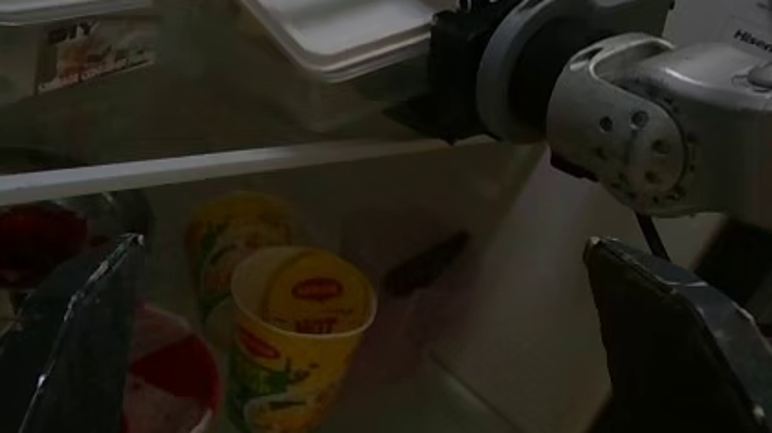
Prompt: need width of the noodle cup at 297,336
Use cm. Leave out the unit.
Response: 7.7

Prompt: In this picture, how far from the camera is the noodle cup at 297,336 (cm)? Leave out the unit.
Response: 40.5

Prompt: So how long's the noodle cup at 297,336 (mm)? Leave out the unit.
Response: 119

